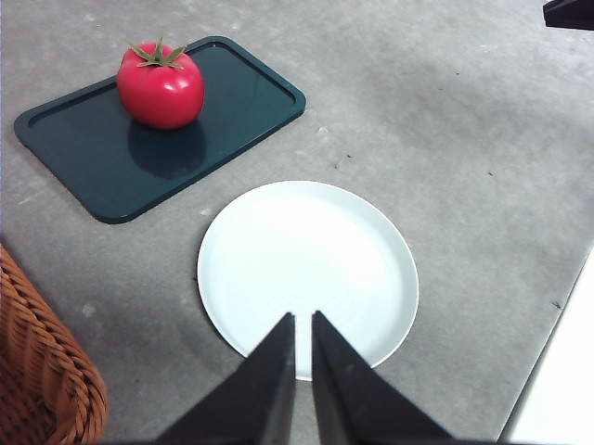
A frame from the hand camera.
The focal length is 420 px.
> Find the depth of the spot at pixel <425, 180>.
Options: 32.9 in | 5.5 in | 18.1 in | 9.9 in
18.1 in
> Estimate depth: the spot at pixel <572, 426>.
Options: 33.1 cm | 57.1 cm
33.1 cm
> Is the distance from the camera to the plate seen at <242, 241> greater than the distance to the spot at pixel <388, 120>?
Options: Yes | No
No
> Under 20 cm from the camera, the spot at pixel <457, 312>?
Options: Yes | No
No
